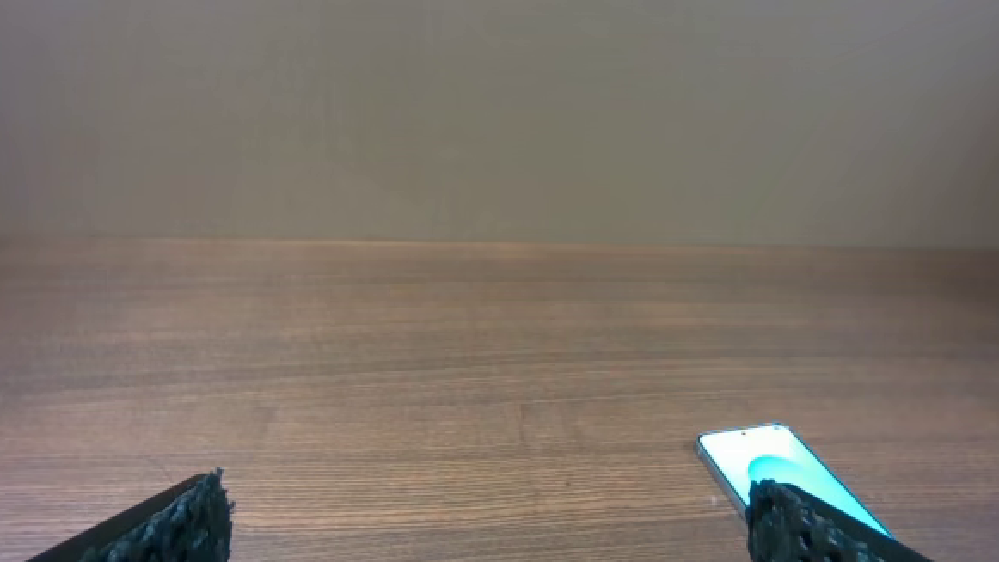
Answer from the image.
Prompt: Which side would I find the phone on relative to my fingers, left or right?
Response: Right.

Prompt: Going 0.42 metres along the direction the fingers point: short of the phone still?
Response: No.

